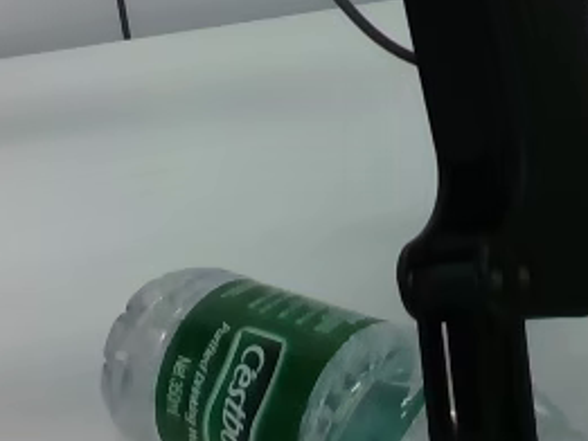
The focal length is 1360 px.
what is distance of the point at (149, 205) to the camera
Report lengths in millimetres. 622 millimetres
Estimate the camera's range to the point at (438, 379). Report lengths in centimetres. 30.2 centimetres
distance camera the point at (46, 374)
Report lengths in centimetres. 49.8 centimetres
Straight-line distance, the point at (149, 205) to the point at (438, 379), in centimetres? 33.6 centimetres
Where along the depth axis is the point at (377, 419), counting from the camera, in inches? 14.1 inches
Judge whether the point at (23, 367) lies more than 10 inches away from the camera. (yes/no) Yes
